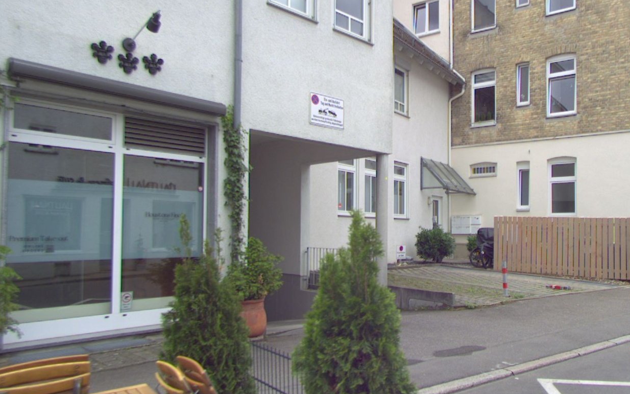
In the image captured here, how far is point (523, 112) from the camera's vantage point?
1697cm

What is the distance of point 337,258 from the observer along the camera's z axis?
13.1 meters

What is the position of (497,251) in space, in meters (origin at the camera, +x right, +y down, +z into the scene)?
(5.21, 1.48, 13.87)

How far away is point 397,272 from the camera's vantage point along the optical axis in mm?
12709

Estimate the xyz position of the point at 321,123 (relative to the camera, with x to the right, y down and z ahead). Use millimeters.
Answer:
(146, -1201, 8702)

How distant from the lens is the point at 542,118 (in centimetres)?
1650

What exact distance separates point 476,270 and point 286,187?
5.72 metres

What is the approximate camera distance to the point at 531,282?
11172 millimetres

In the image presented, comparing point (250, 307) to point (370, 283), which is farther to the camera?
point (250, 307)

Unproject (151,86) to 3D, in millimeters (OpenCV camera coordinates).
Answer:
(-2018, -1328, 6732)

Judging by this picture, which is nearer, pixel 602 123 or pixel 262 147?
pixel 262 147

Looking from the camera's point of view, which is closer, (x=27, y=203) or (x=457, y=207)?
(x=27, y=203)

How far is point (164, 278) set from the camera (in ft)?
25.0

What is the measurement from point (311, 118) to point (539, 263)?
8.17 metres

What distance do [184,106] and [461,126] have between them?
13576 mm

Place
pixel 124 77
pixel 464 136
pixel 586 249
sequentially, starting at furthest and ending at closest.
pixel 464 136 → pixel 586 249 → pixel 124 77

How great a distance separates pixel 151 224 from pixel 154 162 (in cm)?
95

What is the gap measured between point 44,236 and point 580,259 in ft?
38.4

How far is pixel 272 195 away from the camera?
40.8 ft

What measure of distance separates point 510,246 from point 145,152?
10306 mm

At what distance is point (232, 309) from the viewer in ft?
44.8

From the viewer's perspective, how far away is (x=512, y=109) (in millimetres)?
17202

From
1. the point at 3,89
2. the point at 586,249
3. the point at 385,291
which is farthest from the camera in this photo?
the point at 586,249
